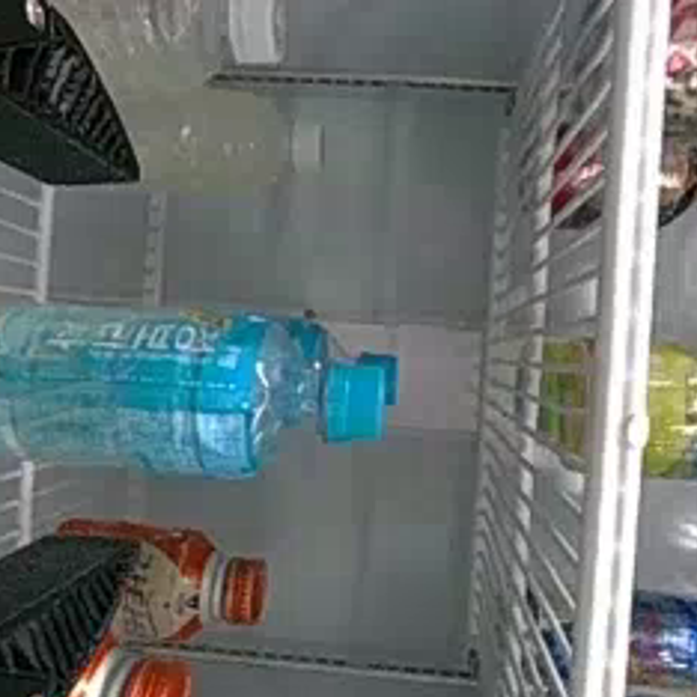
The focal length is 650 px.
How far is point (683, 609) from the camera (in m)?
0.372
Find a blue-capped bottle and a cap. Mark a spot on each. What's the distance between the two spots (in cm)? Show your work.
Blue-capped bottle: pixel (159, 391), depth ≈ 22.8 cm
Cap: pixel (355, 379), depth ≈ 24.8 cm
Offset in the image plane ≈ 6.9 cm
Depth offset = 24.8 − 22.8 = 2.0 cm
Total distance = √(offset in the image plane² + depth offset²) = √(6.9² + 2.0²) = 7.2 cm
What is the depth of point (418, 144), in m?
0.534
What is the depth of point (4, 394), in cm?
23.3
